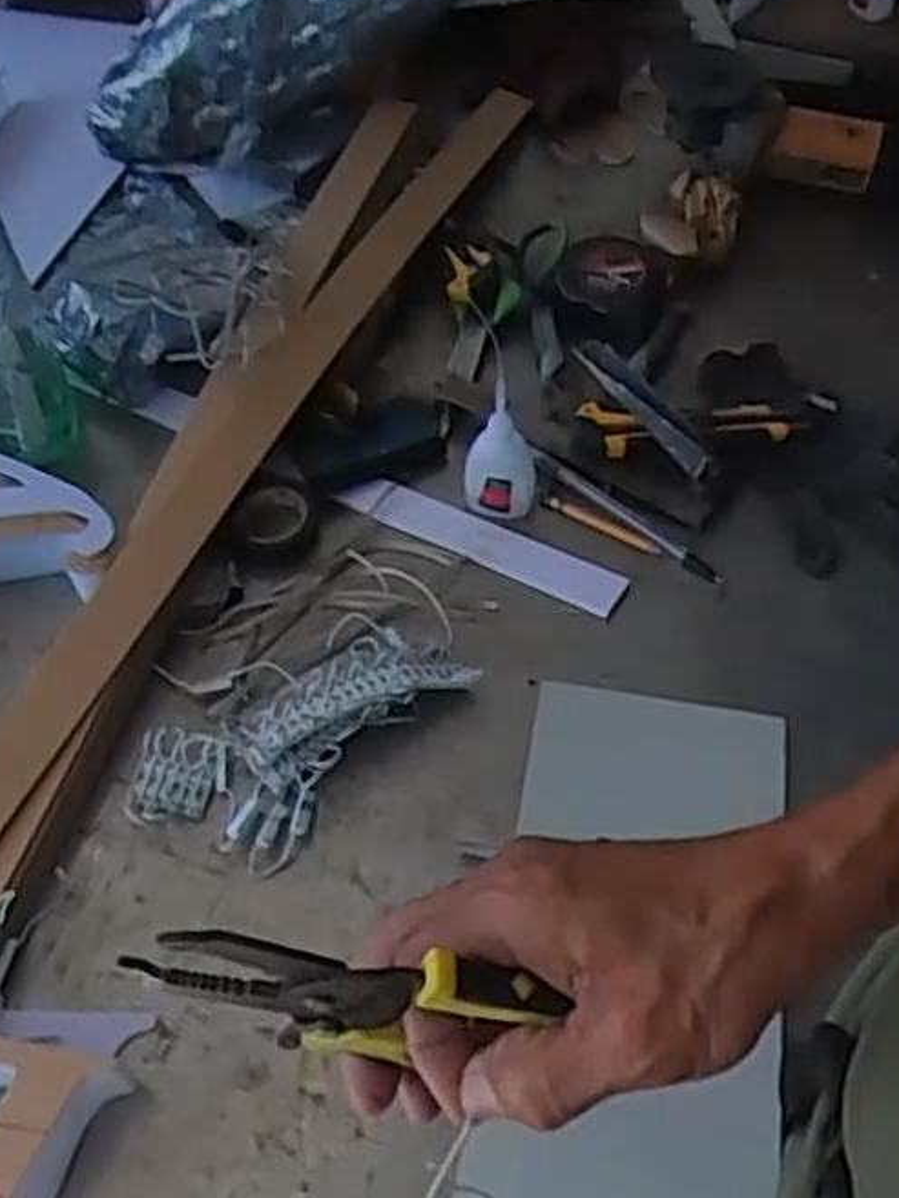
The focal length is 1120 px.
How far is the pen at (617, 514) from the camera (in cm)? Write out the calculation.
Edge pixels: (533, 452), (721, 579)
Actual size across the line of sight ≈ 14.6 cm
Size in pixels = √((721 − 533)² + (579 − 452)²) = 227 px
Depth = focal length × actual size / size in pixels = 1120 × 14.6 / 227 = 72.0 cm
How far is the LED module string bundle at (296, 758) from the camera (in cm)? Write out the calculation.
Edge pixels: (126, 812), (479, 675)
Actual size across the line of sight ≈ 21.2 cm
Size in pixels = √((479 − 126)² + (812 − 675)²) = 379 px
Depth = focal length × actual size / size in pixels = 1120 × 21.2 / 379 = 62.6 cm
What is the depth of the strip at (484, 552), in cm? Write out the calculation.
Edge pixels: (352, 489), (620, 604)
Actual size across the line of sight ≈ 18.8 cm
Size in pixels = √((620 − 352)² + (604 − 489)²) = 292 px
Depth = focal length × actual size / size in pixels = 1120 × 18.8 / 292 = 72.1 cm
